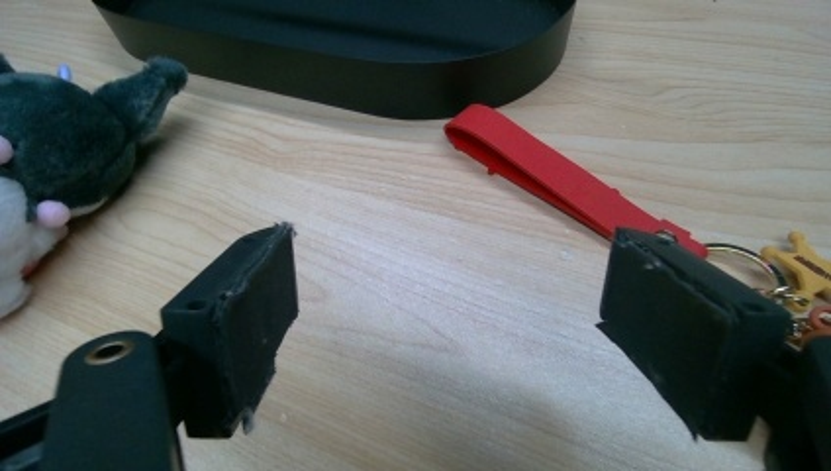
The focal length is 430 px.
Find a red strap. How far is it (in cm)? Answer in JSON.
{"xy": [483, 132], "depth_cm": 17.3}
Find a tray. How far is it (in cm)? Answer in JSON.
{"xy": [463, 69], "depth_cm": 18.0}
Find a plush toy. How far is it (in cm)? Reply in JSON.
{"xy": [73, 132], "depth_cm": 15.9}
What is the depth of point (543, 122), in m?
0.194
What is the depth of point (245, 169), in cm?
19.0
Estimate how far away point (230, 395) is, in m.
0.067
